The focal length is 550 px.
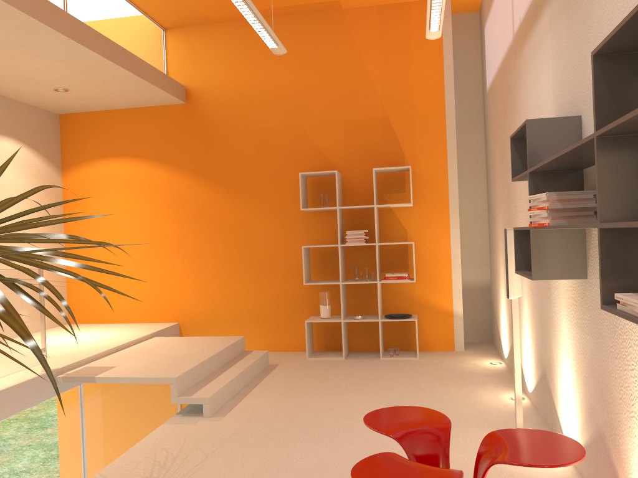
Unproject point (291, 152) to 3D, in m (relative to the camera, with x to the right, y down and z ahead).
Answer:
(-0.31, -0.99, 6.31)

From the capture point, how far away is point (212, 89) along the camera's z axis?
647 centimetres

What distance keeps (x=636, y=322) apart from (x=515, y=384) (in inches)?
88.5

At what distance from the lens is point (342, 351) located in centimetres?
618

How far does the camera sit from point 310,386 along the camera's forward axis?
4.85 m

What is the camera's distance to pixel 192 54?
21.4ft

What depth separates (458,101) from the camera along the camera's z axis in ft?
21.2

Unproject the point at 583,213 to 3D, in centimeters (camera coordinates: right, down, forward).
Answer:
(112, -11, 234)

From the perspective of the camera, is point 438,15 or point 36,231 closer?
point 438,15

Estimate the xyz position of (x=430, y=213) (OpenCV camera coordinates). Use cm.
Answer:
(122, -28, 605)

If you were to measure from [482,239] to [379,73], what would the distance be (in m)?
2.24

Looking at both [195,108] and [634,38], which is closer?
[634,38]

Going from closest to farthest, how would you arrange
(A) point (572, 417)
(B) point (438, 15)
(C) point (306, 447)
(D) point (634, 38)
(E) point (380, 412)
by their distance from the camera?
(D) point (634, 38) < (E) point (380, 412) < (A) point (572, 417) < (C) point (306, 447) < (B) point (438, 15)

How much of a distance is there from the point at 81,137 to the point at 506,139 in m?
4.96

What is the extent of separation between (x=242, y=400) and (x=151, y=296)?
2.62m

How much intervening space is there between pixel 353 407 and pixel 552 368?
1484 millimetres

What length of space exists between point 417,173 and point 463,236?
101cm

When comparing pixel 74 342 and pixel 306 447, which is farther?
pixel 74 342

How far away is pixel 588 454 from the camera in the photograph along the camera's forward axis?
2757mm

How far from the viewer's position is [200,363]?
4602 millimetres

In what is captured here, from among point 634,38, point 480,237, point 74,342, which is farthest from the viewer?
point 480,237

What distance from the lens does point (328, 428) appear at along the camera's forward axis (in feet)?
12.4

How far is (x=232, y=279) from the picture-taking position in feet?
21.2
